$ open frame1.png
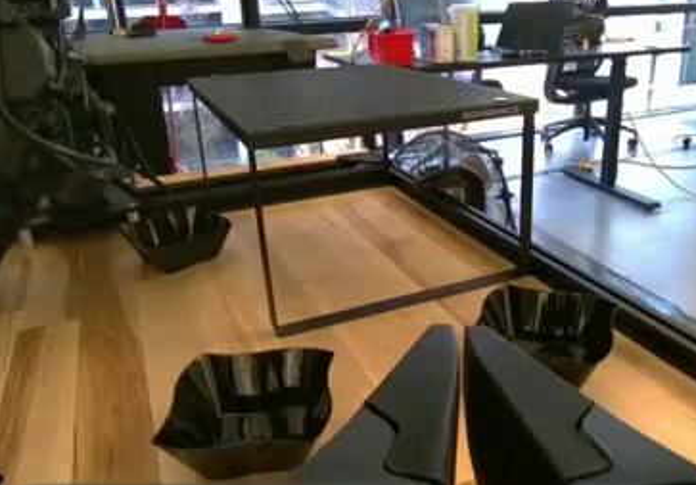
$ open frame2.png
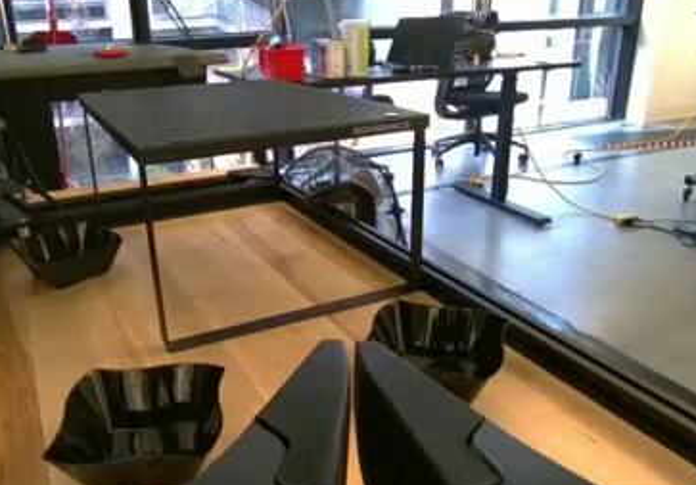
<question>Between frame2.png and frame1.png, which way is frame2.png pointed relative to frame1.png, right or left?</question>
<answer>right</answer>
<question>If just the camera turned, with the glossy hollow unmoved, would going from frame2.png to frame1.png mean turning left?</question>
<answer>yes</answer>
